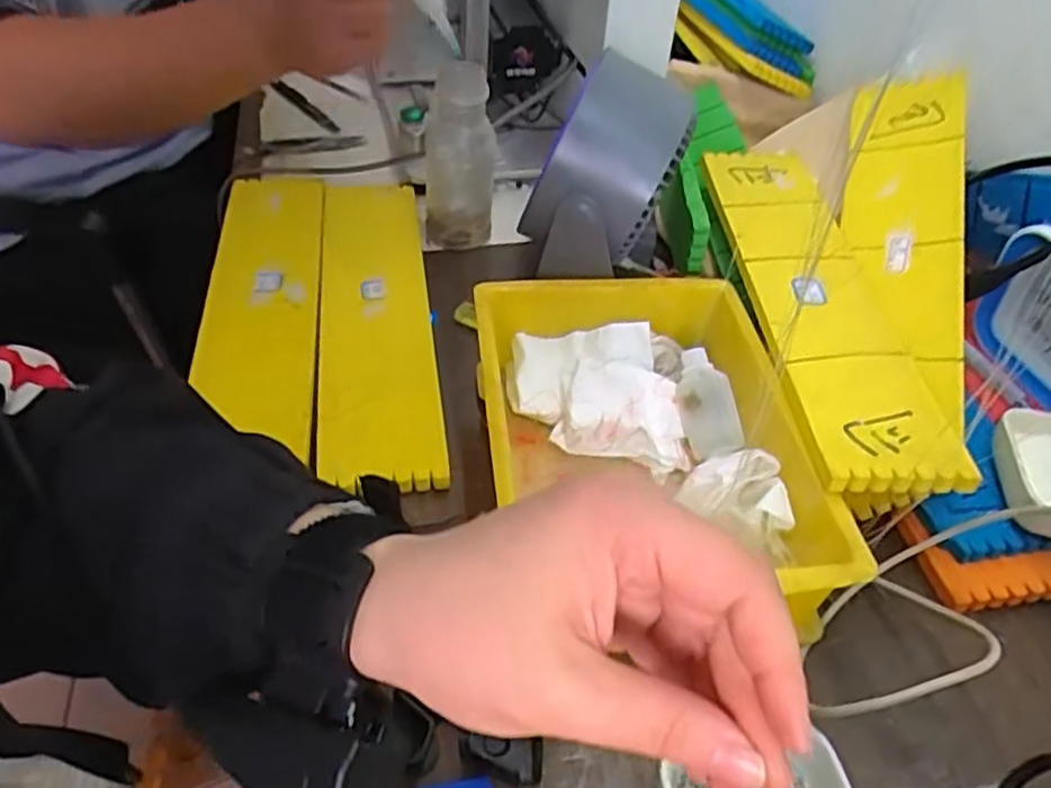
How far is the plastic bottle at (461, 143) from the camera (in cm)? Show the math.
Edges: (461, 60), (461, 249)
Physical span ≈ 15.9 cm
Apparent span = 249 - 60 = 189 px
Focal length ≈ 770 px
Distance = focal length · physical span / apparent span = 770 · 15.9 / 189 = 64.8 cm
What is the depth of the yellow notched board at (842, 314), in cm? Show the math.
Edges: (777, 154), (917, 493)
Physical span ≈ 25.0 cm
Apparent span = √((917 - 777)² + (493 - 154)²) = 367 px
Distance = focal length · physical span / apparent span = 770 · 25.0 / 367 = 52.5 cm
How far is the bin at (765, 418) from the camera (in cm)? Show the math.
Edges: (476, 378), (877, 563)
Physical span ≈ 26.5 cm
Apparent span = √((877 - 476)² + (563 - 378)²) = 442 px
Distance = focal length · physical span / apparent span = 770 · 26.5 / 442 = 46.2 cm
